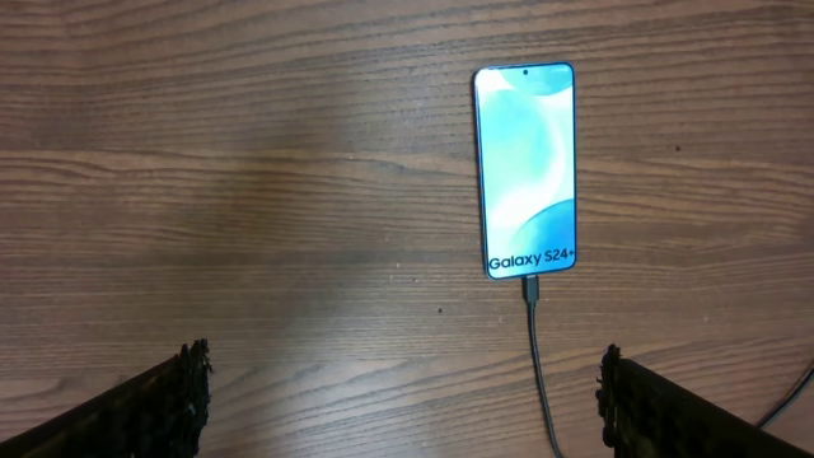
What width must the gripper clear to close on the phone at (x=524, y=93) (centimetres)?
7.4 centimetres or so.
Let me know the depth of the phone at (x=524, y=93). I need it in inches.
Approximately 11.7 inches.
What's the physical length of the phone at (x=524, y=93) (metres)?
Looks like 0.156 metres.
